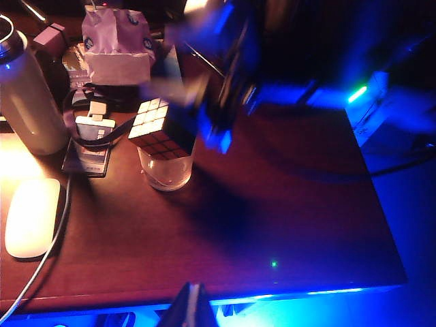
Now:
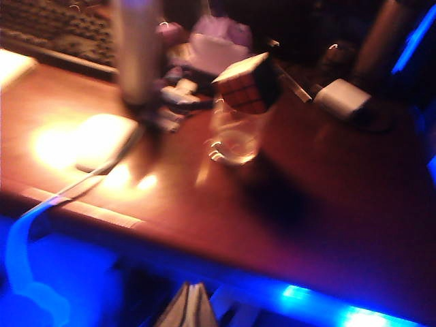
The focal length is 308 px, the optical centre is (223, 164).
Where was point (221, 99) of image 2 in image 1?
[140, 149]
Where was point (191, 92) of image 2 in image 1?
[103, 117]
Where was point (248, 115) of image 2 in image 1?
[172, 159]
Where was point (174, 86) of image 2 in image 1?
[84, 114]
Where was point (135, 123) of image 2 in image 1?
[61, 182]
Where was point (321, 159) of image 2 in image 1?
[251, 152]
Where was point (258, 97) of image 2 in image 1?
[176, 146]
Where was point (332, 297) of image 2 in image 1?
[282, 291]
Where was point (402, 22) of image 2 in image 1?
out of view
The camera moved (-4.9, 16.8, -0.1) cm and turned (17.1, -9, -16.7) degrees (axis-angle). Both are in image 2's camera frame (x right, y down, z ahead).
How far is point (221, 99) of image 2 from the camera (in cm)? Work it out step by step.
Match in image 1: (140, 149)
Lens distortion: small
With the camera's turn undone = (140, 149) rotated by (-17.1, 9, 16.7) degrees = (183, 224)
Parallax in y = 224 - 99 = 125 px
Pixels from centre = 224 - 164 = 60 px
Depth = (focal length × move down - pixels from centre × move ahead) / parallax = (308 × 16.8 - 60 × (-0.1)) / 125 = (5174.4 - (-6)) / 125 = 5180.4 / 125 = 41.4 cm
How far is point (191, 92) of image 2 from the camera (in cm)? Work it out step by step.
Match in image 1: (103, 117)
Lens distortion: small
With the camera's turn undone = (103, 117) rotated by (-17.1, 9, 16.7) degrees = (161, 185)
Parallax in y = 185 - 92 = 93 px
Pixels from centre = 185 - 164 = 21 px
Depth = (focal length × move down - pixels from centre × move ahead) / parallax = (308 × 16.8 - 21 × (-0.1)) / 93 = (5174.4 - (-2.1)) / 93 = 5176.5 / 93 = 55.7 cm
